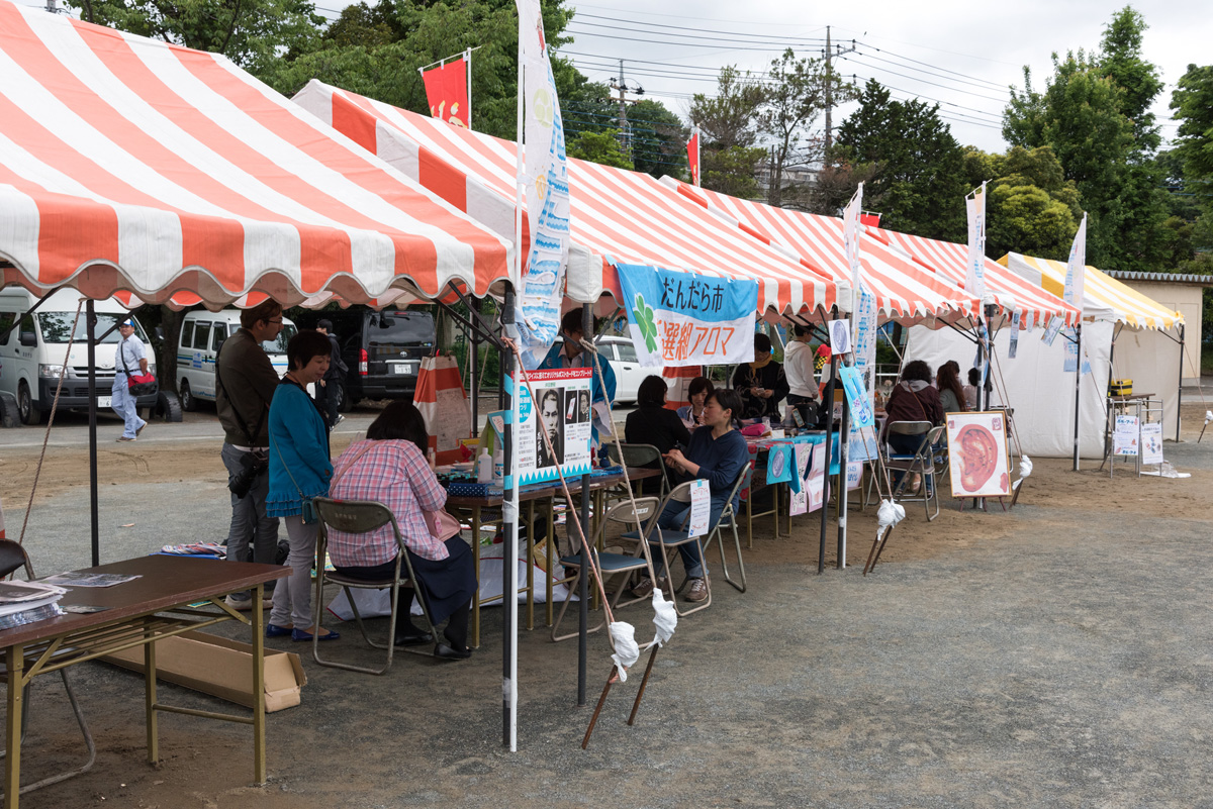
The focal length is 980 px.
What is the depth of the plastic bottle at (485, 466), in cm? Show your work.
Edge pixels: (484, 446), (484, 483)
Real size ≈ 19.7 cm
Size in the image = 483 - 446 = 37 px
Distance = focal length · real size / size in the image = 980 · 19.7 / 37 = 521.8 cm
